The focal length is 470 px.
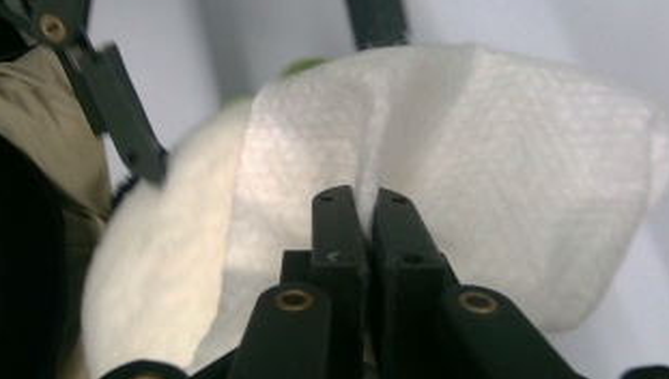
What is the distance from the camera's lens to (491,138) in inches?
4.07

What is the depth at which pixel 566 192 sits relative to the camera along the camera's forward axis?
0.329 feet

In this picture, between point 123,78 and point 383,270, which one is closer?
point 383,270

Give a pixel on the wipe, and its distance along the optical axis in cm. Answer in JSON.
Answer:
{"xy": [502, 166], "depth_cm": 10.3}

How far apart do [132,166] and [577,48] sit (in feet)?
0.767

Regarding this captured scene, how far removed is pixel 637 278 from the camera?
22.0cm

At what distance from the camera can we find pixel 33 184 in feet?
1.041

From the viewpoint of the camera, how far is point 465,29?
255 millimetres

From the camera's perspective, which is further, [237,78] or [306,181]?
[237,78]

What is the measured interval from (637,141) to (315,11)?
194 millimetres

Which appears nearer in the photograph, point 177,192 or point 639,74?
point 177,192

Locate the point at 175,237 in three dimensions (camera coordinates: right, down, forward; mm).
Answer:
(-34, 10, 99)

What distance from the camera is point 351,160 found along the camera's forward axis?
0.331ft

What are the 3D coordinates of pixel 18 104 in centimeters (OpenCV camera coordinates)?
(-23.0, -6.2, 32.6)

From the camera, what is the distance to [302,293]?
70 mm

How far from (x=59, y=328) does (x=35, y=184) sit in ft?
0.334

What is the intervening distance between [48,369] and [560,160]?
1.078ft

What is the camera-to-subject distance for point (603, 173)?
10.0 centimetres
